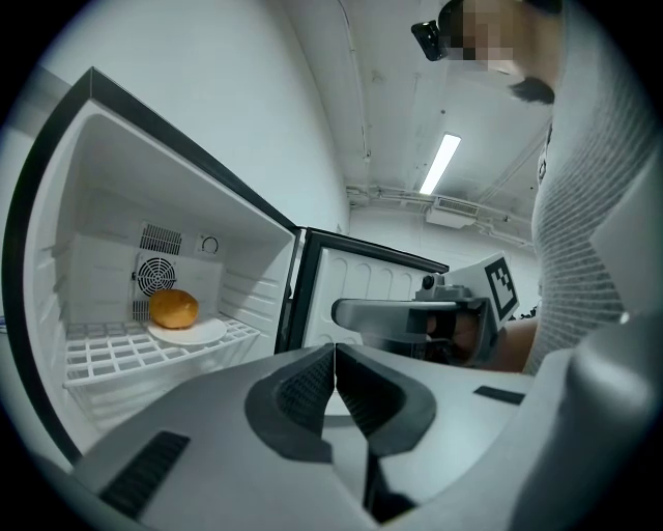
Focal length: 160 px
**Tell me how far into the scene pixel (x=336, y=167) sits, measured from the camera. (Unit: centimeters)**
235.7 cm

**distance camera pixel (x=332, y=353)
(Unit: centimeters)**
9.6 cm

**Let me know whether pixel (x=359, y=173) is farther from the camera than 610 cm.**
no

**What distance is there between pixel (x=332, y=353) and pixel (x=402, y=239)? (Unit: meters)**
3.825 m

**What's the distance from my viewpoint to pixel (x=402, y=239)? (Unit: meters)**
3.476 m

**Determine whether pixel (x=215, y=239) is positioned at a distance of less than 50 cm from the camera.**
yes

